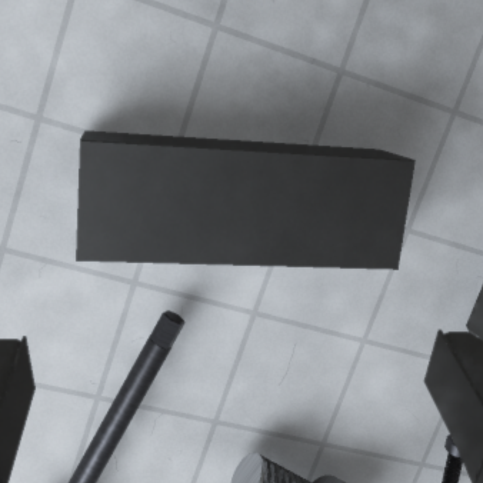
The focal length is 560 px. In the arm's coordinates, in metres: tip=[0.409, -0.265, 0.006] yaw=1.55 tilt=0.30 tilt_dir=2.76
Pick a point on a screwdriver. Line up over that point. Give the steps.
Screwdriver: pixel (106, 439)
Where the gripper would land: (192, 257)
Gap right in the picture ≈ -0.027 m
Gap up in the picture ≈ -0.066 m
Picture right, in the arm's axes = (cos(yaw), sin(yaw)) = (cos(1.55), sin(1.55)) = (0.021, 1.000)
Picture up, in the arm's axes = (-sin(yaw), cos(yaw)) = (-1.000, 0.021)
Move = gap right × picture right + gap up × picture up = -0.027 × (0.021, 1.000) + (-0.066) × (-1.000, 0.021) = (0.065, -0.028) m
Target = tip + move = (0.409, -0.265) + (0.065, -0.028) = (0.474, -0.293) m
Length of the move = √(0.065² + (-0.028)²) = 0.071 m
Lined up already (within 0.02 m)? 0.071 ≥ 0.02, so no
